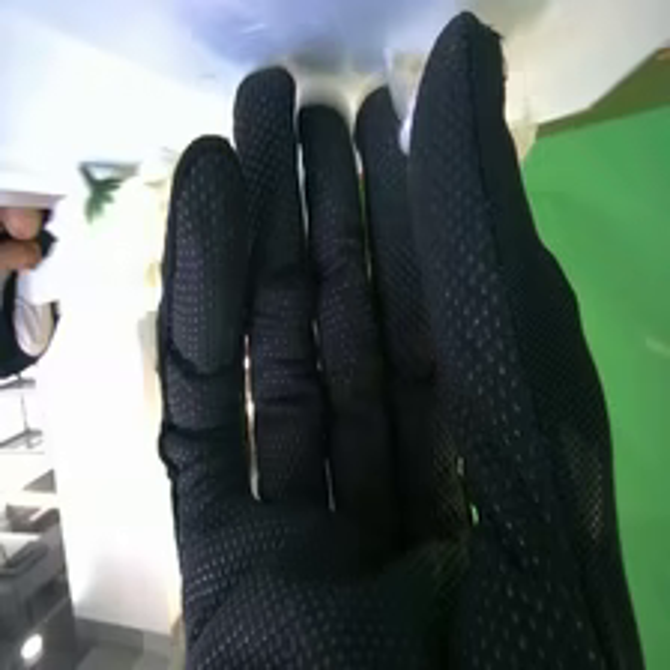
Input: If I drew a straight line from pixel (79, 462) to pixel (620, 285), how long would it be (feet)?
Output: about 11.9 feet
Input: If I drew a straight line from pixel (55, 435) to pixel (82, 581), how long would it be (feet)?
Output: about 2.5 feet
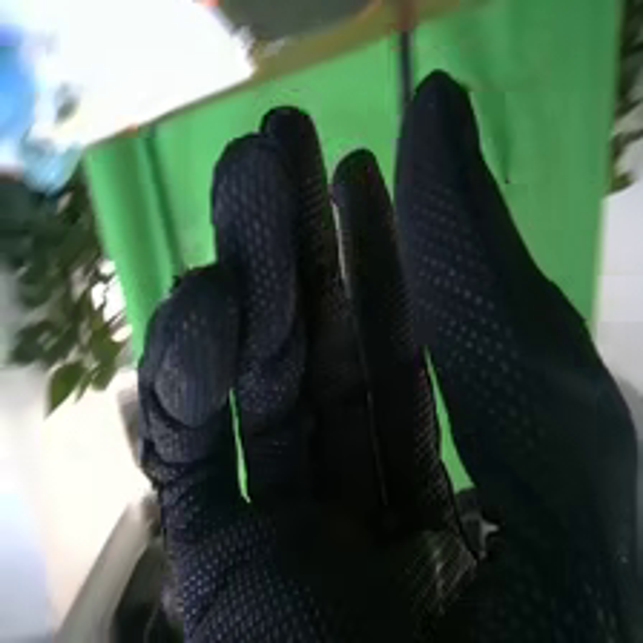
Input: If I drew a straight line from pixel (4, 277) to pixel (67, 271), how long would it be (feet)?
Output: about 1.3 feet
Input: If I drew a straight line from pixel (119, 348) to pixel (70, 368), how long would it be (feet)?
Output: about 1.2 feet
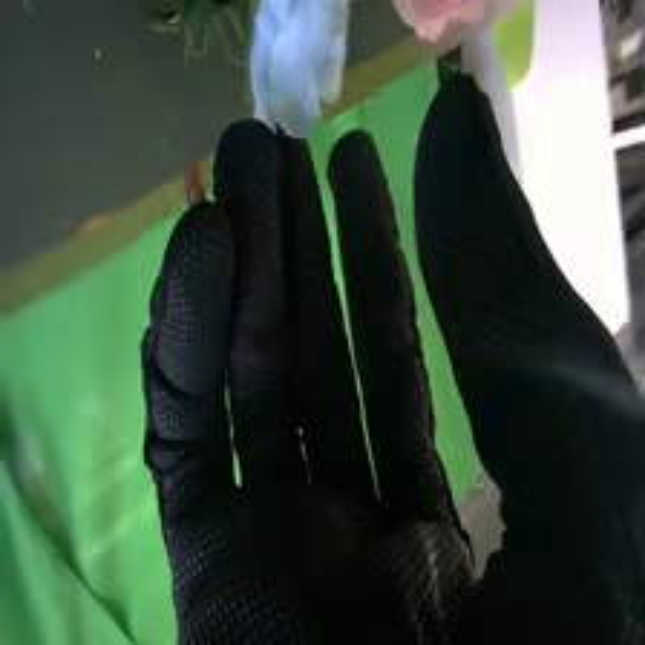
Input: If I drew a straight line from pixel (151, 263) to pixel (99, 485), how long would it be (feet)?
Output: about 1.6 feet
Input: If I drew a straight line from pixel (64, 499) to pixel (128, 528), how long would it be (feet)?
Output: about 0.7 feet
